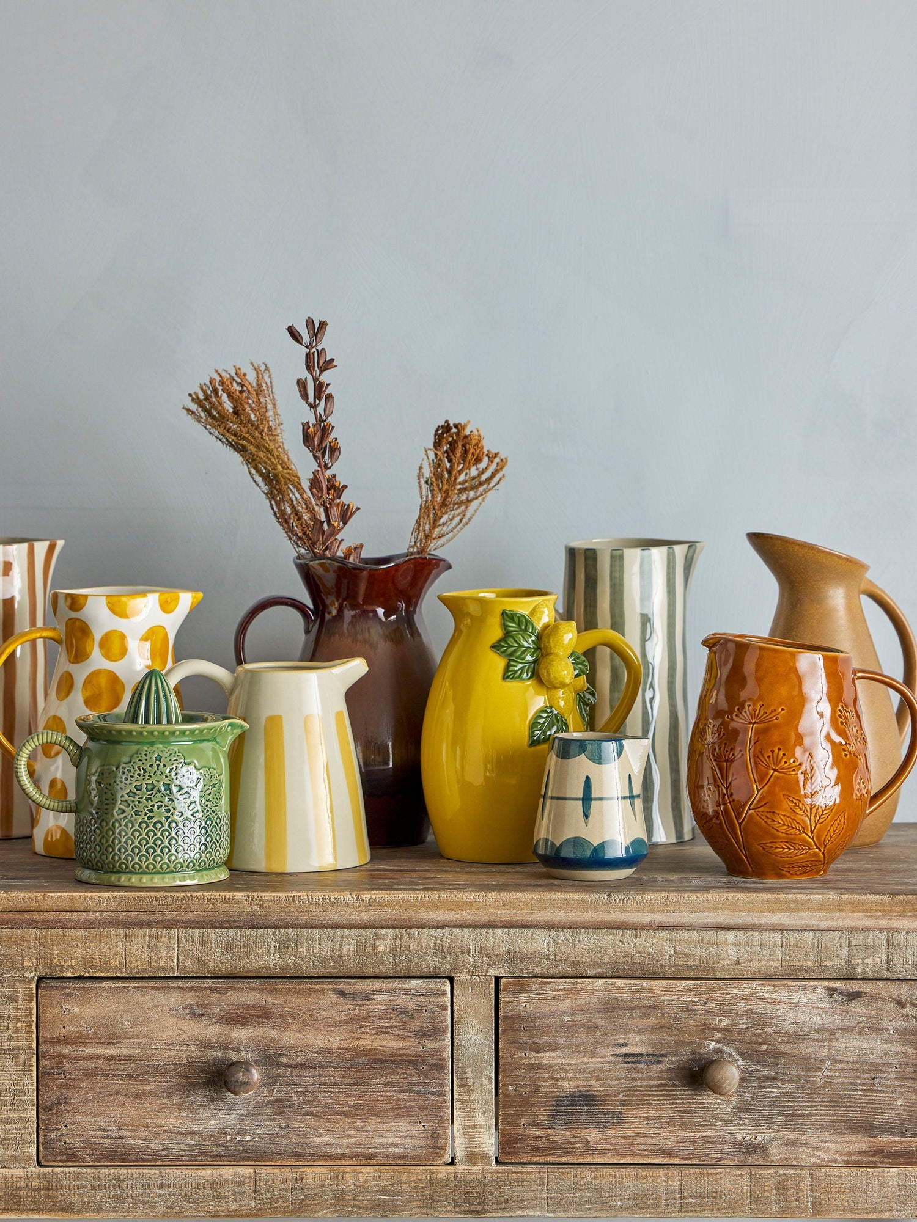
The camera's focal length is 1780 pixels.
Estimate depth: the green striped tall vase at pixel column 659, row 644.
1.6m
Estimate depth: the yellow jug with lemon relief at pixel column 506, row 716.
1.5m
Estimate depth: the green ceramic juicer jug at pixel column 145, row 790.
1.4m
Estimate depth: the dark brown glazed pitcher at pixel column 389, row 682.
1.6m
Estimate depth: the cream jug with yellow stripes at pixel column 291, row 765.
1.4m
